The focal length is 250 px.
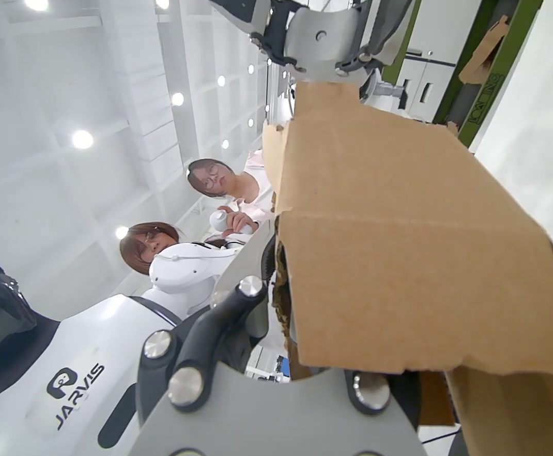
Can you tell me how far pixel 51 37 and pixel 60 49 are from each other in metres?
0.154

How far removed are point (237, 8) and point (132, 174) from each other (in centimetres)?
477.9

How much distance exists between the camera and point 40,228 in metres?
3.170

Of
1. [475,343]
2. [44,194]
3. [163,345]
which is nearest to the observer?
[475,343]

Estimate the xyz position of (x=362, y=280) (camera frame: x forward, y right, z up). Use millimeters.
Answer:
(60, 21, -13)

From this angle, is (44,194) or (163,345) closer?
(163,345)

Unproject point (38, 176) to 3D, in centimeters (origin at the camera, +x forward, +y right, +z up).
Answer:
(304.7, -300.0, 64.9)

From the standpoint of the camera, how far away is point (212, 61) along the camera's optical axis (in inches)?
189.53

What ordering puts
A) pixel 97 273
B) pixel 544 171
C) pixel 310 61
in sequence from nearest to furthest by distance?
pixel 310 61
pixel 544 171
pixel 97 273

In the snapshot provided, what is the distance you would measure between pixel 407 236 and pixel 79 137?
4539 mm

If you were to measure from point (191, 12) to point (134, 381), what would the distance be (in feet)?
18.525

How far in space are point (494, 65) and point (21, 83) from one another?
4.358m

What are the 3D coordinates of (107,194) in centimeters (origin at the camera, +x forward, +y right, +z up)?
(390.6, -267.1, 53.1)

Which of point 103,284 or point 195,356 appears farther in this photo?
point 103,284

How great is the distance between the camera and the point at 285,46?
19.2 cm

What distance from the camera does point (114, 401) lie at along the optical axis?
11.48 inches

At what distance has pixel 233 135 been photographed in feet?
19.879

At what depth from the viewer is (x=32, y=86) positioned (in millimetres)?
2793

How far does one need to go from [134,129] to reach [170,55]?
146.9 centimetres

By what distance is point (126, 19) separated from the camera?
130.09 inches

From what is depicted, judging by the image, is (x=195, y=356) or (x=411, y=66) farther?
(x=411, y=66)

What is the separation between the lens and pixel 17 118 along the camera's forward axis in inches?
107.76

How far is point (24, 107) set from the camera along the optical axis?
276.9 cm
